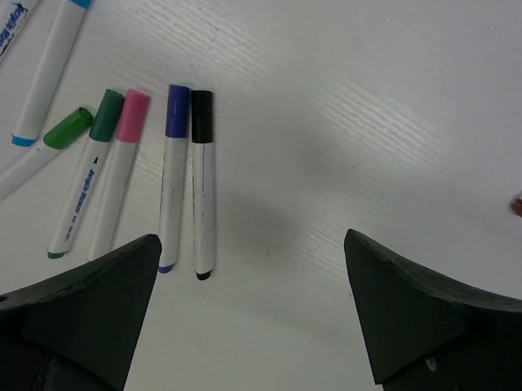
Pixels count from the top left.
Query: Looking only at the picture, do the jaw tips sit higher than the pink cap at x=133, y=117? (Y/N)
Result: N
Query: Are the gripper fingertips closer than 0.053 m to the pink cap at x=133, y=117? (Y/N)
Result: N
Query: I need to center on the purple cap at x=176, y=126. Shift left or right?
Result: Left
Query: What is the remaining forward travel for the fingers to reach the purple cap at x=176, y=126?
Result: About 7.4 cm
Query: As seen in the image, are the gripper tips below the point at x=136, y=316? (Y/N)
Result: N
